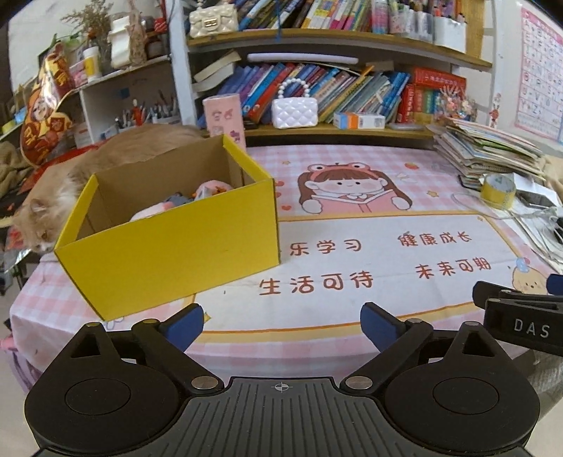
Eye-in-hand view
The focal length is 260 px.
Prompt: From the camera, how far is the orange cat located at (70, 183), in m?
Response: About 0.38 metres.

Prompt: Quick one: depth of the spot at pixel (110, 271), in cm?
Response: About 22 centimetres.

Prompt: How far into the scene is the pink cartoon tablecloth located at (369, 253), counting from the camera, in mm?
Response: About 334 millimetres.

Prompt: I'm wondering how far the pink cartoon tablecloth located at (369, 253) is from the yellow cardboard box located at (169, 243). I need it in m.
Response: About 0.24 metres.

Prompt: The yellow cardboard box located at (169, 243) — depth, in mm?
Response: About 237 millimetres.

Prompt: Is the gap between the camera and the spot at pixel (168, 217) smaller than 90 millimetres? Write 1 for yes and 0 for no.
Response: 0

